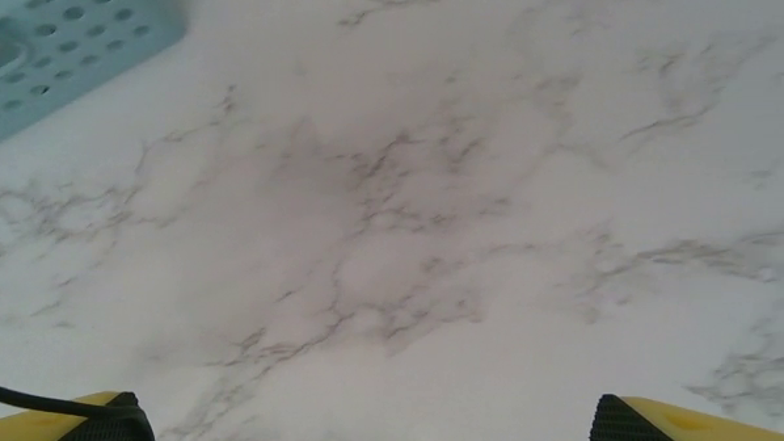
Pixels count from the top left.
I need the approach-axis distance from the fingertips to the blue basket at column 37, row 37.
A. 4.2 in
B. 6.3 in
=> B.
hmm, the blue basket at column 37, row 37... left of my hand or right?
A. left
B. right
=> A.
